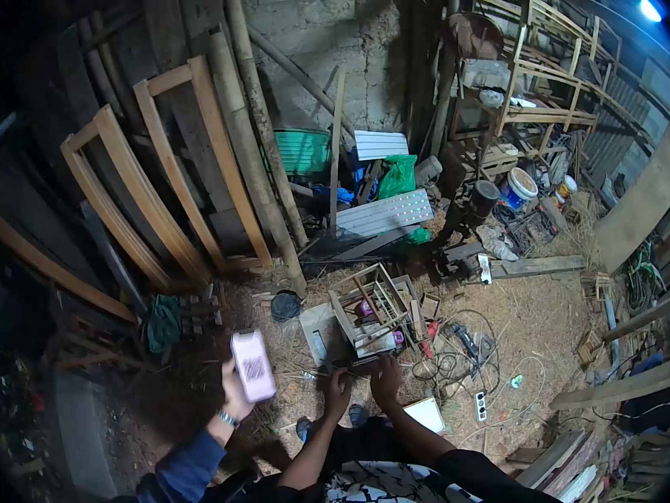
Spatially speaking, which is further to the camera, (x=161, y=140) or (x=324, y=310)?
(x=324, y=310)

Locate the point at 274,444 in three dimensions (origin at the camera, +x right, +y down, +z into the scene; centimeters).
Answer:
(-35.0, 109.4, 113.4)

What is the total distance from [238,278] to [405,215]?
1493 millimetres

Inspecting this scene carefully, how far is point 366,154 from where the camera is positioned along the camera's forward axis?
5.014ft

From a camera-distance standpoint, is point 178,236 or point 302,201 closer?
point 178,236

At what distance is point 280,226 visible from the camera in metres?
1.305

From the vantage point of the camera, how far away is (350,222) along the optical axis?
5.593ft

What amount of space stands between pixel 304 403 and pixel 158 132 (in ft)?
5.582

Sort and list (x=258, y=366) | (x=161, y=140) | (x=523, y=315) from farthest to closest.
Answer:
(x=523, y=315) → (x=161, y=140) → (x=258, y=366)

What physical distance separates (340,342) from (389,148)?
1375mm

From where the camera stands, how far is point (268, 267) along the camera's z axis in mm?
1744

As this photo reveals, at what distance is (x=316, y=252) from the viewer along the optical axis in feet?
5.316

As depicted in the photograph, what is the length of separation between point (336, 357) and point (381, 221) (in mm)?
912

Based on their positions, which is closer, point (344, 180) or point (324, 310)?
point (324, 310)

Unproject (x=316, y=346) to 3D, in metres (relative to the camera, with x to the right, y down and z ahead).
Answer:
(-0.110, 0.556, 1.447)

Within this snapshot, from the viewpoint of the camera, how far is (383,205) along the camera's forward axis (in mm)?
1681

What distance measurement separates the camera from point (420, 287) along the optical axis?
1580mm

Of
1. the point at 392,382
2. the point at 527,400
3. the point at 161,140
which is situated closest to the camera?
the point at 392,382

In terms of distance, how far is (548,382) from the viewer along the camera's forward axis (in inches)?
45.64

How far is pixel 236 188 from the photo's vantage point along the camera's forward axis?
4.389ft

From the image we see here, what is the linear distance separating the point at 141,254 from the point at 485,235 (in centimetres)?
252.8

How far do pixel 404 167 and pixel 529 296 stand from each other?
4.481 feet

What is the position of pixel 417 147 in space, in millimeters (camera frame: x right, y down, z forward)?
(675, -859, 1928)
